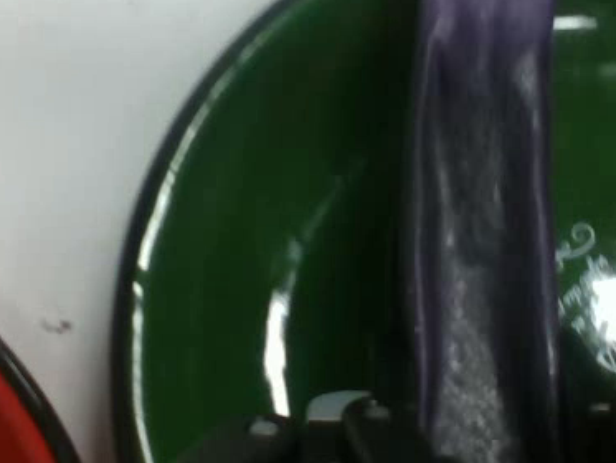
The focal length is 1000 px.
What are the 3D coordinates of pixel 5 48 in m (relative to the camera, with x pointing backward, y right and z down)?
(-0.267, -0.081, -0.049)

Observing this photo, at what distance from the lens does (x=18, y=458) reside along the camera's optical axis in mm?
216

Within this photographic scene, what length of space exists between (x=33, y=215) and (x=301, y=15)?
0.09 metres

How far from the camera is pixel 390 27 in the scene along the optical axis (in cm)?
24.1

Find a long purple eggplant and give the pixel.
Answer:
[483,237]

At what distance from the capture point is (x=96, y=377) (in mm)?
241

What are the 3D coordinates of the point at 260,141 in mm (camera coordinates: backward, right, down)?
(-236, -11, -21)

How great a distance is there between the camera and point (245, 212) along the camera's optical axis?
23.7 cm

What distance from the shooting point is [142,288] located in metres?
0.22

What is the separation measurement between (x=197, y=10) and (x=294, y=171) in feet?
0.19

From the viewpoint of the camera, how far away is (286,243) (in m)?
0.24

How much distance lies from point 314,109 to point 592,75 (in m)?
0.07

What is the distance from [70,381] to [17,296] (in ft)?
0.08

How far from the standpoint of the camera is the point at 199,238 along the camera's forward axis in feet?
0.75

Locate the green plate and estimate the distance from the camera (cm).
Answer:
(243, 300), 23.6 cm

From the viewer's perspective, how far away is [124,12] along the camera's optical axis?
10.60 inches
